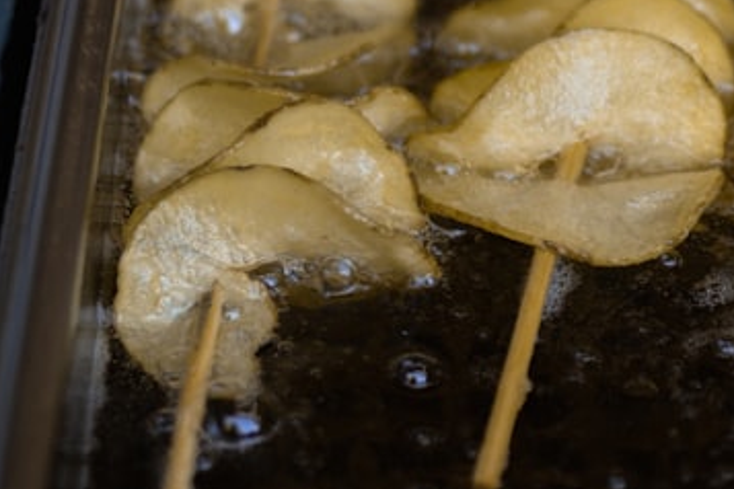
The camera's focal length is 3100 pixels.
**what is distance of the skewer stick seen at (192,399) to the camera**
It's 55.3 cm away.

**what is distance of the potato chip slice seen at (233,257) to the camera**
It's 57.9 cm away.

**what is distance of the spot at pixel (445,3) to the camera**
It's 66.5 cm away.

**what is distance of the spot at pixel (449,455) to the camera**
It's 55.8 cm away.

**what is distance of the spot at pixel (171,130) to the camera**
It's 60.4 cm away.

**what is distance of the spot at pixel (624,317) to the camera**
It's 58.5 cm away.

